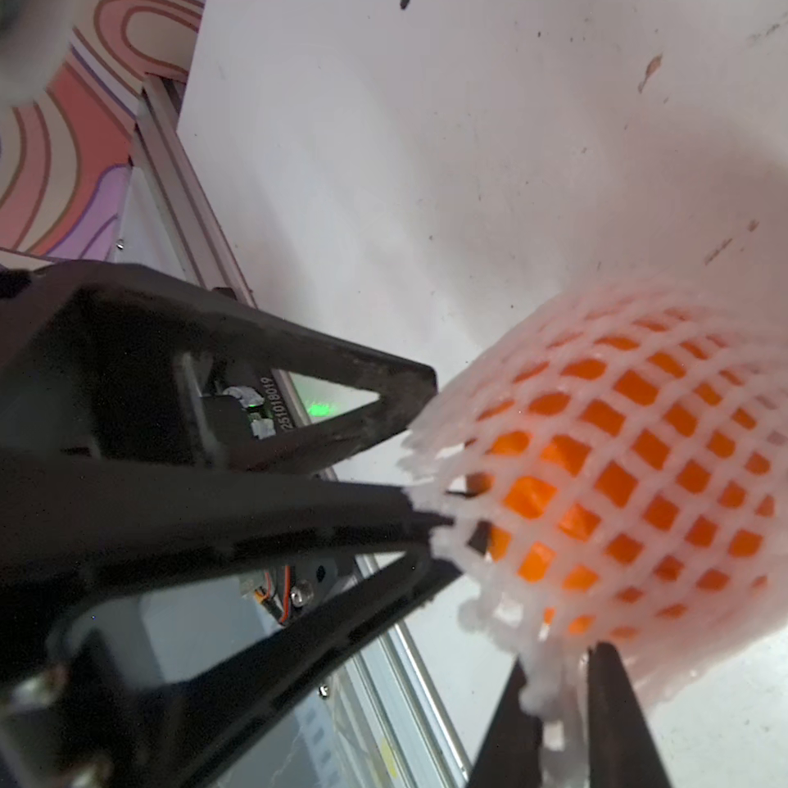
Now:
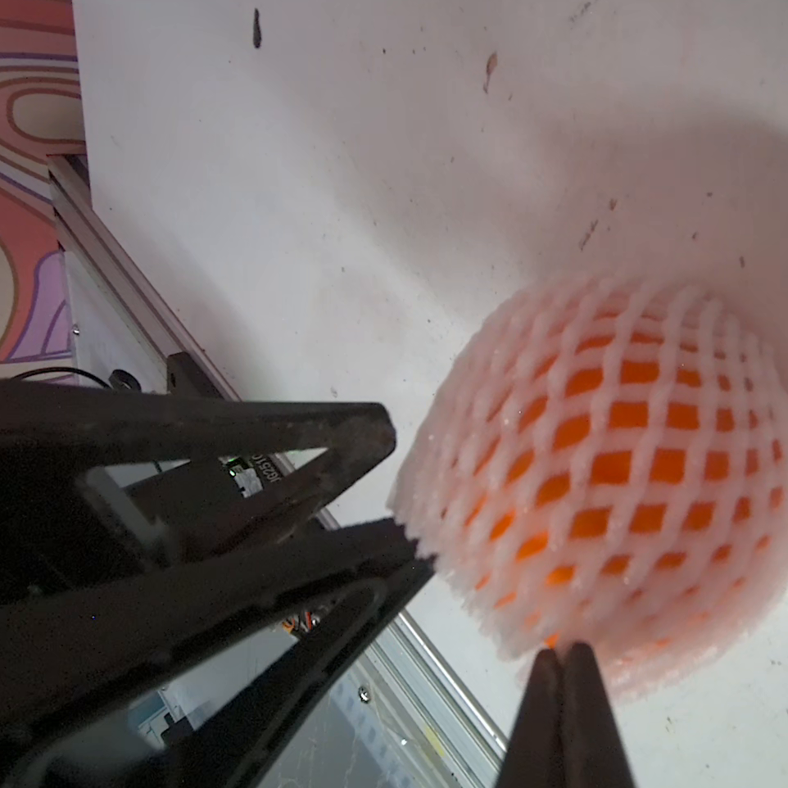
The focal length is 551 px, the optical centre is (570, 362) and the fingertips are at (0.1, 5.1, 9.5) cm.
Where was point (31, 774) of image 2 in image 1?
[76, 630]
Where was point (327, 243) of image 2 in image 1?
[420, 209]
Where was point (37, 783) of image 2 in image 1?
[77, 644]
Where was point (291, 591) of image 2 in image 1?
[348, 528]
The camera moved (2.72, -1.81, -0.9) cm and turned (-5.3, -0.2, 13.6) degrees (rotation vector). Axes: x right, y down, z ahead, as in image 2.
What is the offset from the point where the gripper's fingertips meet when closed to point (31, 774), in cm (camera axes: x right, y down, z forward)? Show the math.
In image 1: (76, 630)
Lens distortion: small
With the camera's turn undone = (76, 630) rotated by (5.3, 0.2, -13.6) degrees = (170, 670)
Shift in x = 170 - 31 = 139 px
Pixels from centre = 170 - 570 = -400 px
Depth = (focal length * move right - pixels from centre * move ahead) / shift = (551 * 2.72 - (-400) * (-0.9)) / 139 = (1498.72 - 360) / 139 = 1138.72 / 139 = 8.2 cm
Right of the camera: about -8.0 cm
Down from the camera: about 5.8 cm
Offset = (right, down, depth) - fingertips = (-8.0, 5.8, 8.2) - (0.1, 5.1, 9.5) = (-8.1, 0.7, -1.3) cm
Would the fingertips close on that exact spot? no
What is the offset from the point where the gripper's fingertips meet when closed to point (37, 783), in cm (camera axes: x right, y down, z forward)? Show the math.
In image 1: (77, 644)
Lens distortion: small
With the camera's turn undone = (77, 644) rotated by (5.3, 0.2, -13.6) degrees = (175, 682)
Shift in x = 175 - 37 = 138 px
Pixels from centre = 175 - 570 = -395 px
Depth = (focal length * move right - pixels from centre * move ahead) / shift = (551 * 2.72 - (-395) * (-0.9)) / 138 = (1498.72 - 355.5) / 138 = 1143.22 / 138 = 8.3 cm
Right of the camera: about -8.0 cm
Down from the camera: about 5.9 cm
Offset = (right, down, depth) - fingertips = (-8.0, 5.9, 8.3) - (0.1, 5.1, 9.5) = (-8.1, 0.8, -1.2) cm
Would the fingertips close on that exact spot? no
